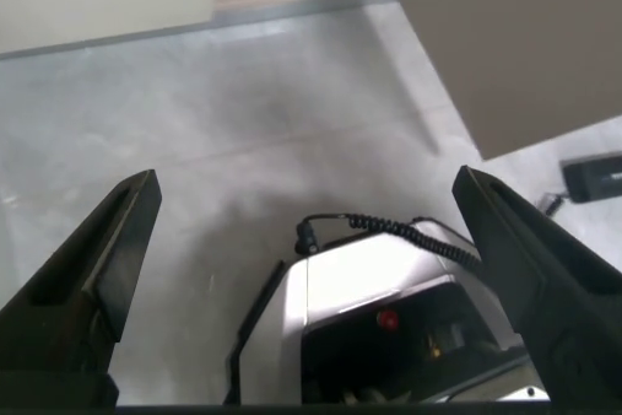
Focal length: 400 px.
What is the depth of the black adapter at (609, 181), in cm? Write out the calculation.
True size ~ 8.8 cm
Endpoints: (605, 158), (612, 196)
Size in the image = sqrt((612 - 605)**2 + (196 - 158)**2) = 39 px
Depth = focal length * true size / size in the image = 400 * 8.8 / 39 = 90.3 cm
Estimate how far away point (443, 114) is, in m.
0.884
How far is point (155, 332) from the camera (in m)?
0.716
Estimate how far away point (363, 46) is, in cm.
86.0
